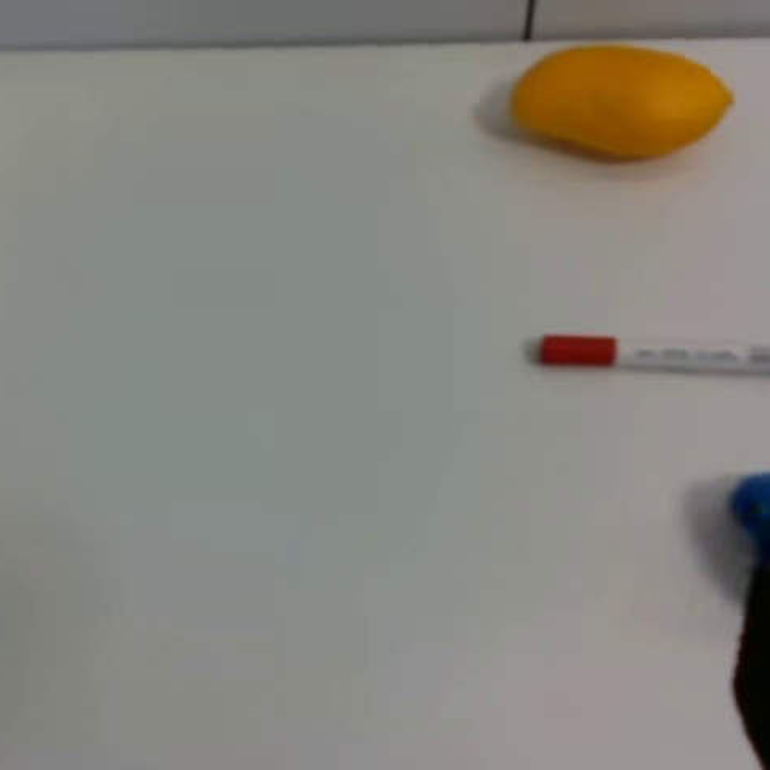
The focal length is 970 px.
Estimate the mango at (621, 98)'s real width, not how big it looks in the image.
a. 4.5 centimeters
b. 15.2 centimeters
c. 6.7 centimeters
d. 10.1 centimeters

c.

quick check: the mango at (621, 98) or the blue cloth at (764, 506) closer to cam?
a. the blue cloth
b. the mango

a.

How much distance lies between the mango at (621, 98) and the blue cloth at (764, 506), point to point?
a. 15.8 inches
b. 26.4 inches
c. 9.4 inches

c.

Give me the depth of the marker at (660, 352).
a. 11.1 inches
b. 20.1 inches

b.

